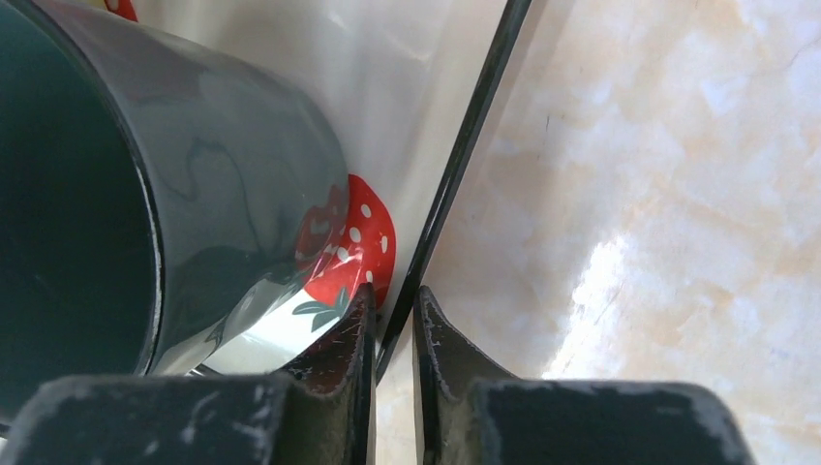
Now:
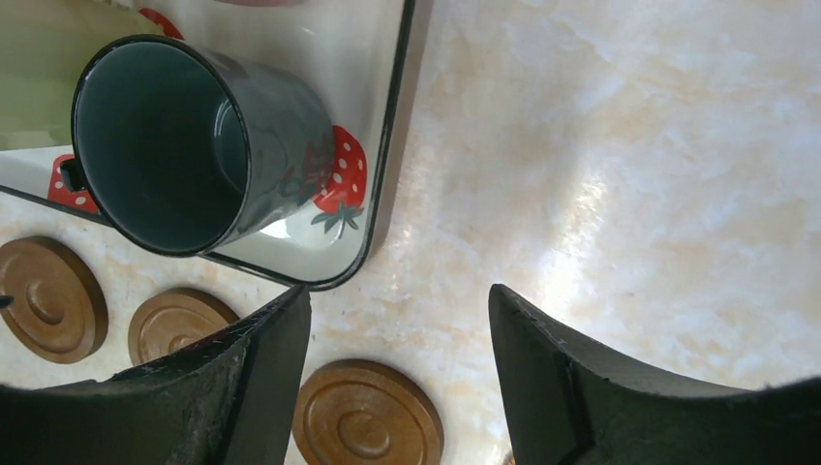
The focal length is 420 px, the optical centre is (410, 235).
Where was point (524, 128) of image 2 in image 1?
out of view
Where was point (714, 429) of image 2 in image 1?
on the gripper
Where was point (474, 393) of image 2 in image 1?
out of view
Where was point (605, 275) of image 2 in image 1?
out of view
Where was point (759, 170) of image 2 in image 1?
out of view
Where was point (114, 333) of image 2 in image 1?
out of view
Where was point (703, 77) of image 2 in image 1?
out of view
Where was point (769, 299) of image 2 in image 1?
out of view
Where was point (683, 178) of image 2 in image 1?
out of view
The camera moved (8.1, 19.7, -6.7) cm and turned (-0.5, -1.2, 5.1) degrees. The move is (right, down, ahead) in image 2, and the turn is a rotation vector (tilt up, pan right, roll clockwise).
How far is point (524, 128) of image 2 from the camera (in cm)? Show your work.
Same point in image 1: out of view, so can't triangulate
Estimated depth ≈ 21.7 cm
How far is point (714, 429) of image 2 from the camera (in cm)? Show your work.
Same point in image 1: it moves with the camera, so can't triangulate
Estimated depth ≈ 4.6 cm
